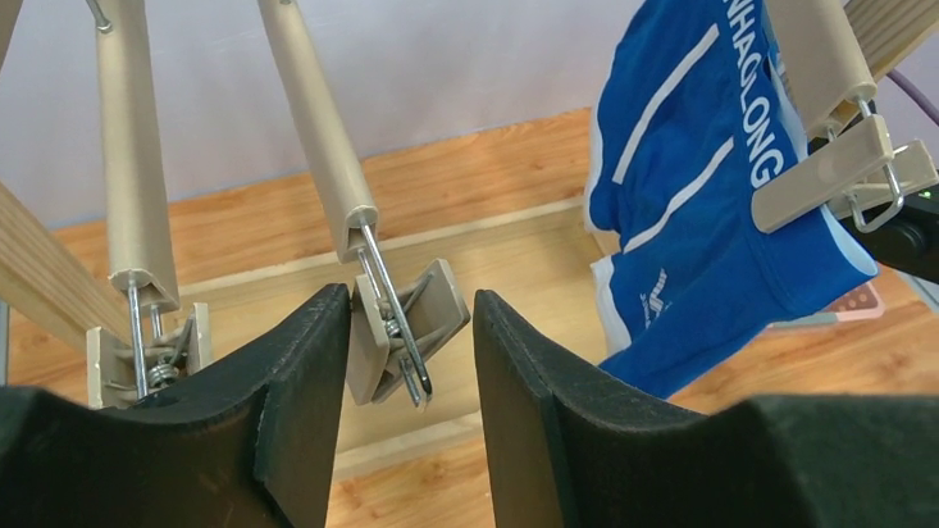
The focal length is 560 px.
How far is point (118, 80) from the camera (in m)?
0.179
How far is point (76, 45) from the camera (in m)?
0.525
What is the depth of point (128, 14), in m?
0.194
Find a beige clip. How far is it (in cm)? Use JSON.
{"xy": [857, 153], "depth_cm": 22.5}
